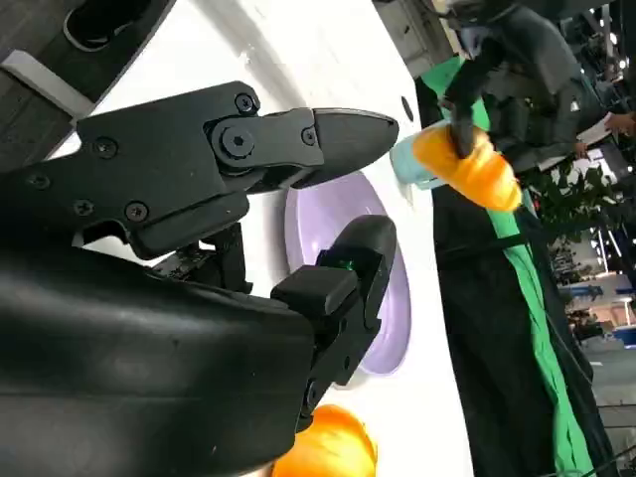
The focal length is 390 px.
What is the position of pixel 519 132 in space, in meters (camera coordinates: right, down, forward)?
(0.181, -0.099, 0.349)

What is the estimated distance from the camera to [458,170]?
1.168ft

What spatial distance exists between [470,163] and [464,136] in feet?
0.085

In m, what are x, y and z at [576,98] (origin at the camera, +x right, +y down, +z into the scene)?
(0.211, -0.118, 0.315)

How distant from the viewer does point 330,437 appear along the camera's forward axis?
226 millimetres

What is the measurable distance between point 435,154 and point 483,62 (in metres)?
0.085

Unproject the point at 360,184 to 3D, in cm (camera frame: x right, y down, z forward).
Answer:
(4.4, -6.2, 41.4)

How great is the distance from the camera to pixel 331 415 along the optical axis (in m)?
0.239

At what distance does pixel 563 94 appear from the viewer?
310mm

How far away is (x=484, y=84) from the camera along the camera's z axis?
1.085 ft

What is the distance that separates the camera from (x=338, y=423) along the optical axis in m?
0.236

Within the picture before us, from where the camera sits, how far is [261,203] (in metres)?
0.315

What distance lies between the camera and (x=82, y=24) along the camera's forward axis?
0.897 metres

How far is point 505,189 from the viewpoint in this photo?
344mm
